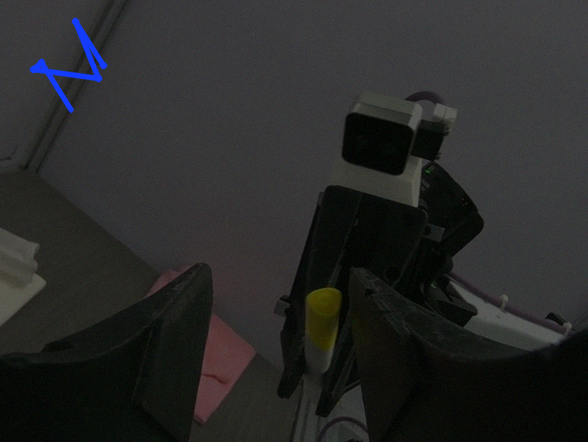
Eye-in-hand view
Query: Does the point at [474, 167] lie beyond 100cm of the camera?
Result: No.
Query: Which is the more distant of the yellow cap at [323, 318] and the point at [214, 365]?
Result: point at [214, 365]
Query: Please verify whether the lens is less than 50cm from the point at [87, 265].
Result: No.
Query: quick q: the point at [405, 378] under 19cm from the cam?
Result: Yes.
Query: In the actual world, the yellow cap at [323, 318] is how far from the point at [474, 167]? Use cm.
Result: 64.0
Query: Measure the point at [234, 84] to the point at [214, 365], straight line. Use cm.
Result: 49.4
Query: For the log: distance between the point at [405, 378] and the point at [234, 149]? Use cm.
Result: 70.2
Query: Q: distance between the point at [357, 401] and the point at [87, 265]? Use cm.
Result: 58.3
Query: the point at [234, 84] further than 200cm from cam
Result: No.
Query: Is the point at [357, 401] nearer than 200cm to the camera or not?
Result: Yes.
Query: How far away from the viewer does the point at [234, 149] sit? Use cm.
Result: 74.8
